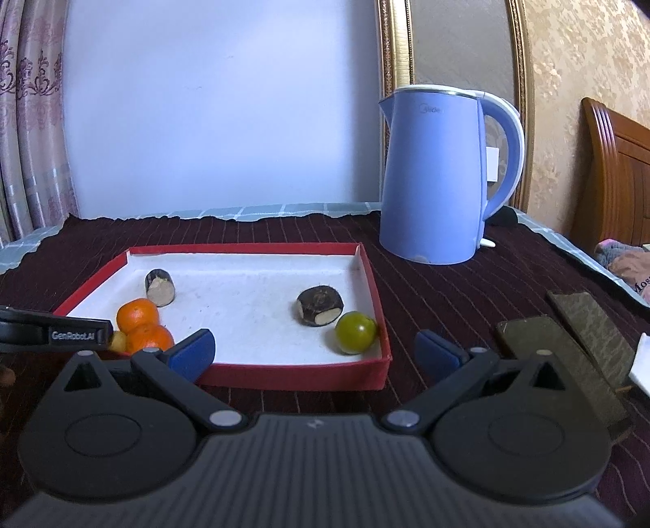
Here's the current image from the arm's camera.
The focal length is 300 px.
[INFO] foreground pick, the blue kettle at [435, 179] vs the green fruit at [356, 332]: green fruit
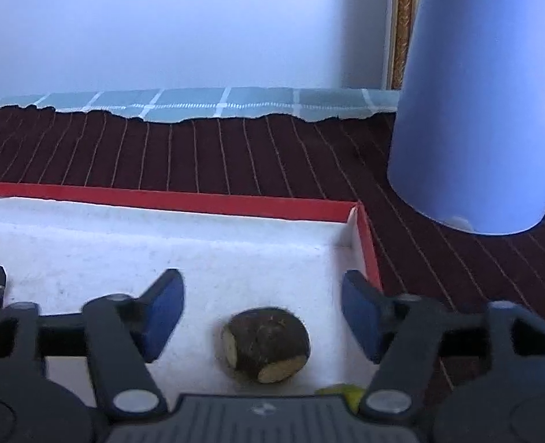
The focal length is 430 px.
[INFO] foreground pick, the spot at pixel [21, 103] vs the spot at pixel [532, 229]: spot at pixel [532, 229]
